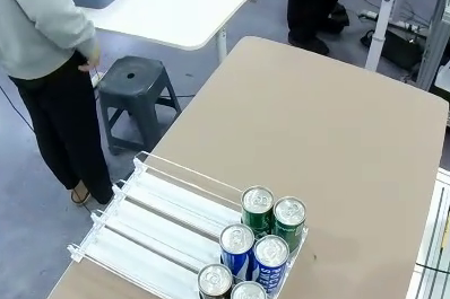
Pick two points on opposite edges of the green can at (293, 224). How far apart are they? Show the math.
Actual span ≈ 4.3 cm
Edges: (275, 224), (303, 224)
Span in the image = 303 - 275 = 28 px
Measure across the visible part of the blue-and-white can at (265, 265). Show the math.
Actual span ≈ 4.5 cm
Edges: (254, 265), (285, 265)
Span in the image = 285 - 254 = 31 px
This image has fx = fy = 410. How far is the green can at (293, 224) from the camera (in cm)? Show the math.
Depth = focal length · actual span / span in the image = 410 · 4.3 / 28 = 63.0 cm
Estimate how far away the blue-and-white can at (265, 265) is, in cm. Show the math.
Depth = focal length · actual span / span in the image = 410 · 4.5 / 31 = 59.5 cm
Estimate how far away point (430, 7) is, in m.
2.903
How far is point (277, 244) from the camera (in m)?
0.595
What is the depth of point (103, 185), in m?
1.615
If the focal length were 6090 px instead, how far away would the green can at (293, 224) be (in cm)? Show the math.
Depth = focal length · actual span / span in the image = 6090 · 4.3 / 28 = 935.2 cm
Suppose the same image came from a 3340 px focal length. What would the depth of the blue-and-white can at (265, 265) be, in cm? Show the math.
Depth = focal length · actual span / span in the image = 3340 · 4.5 / 31 = 484.8 cm
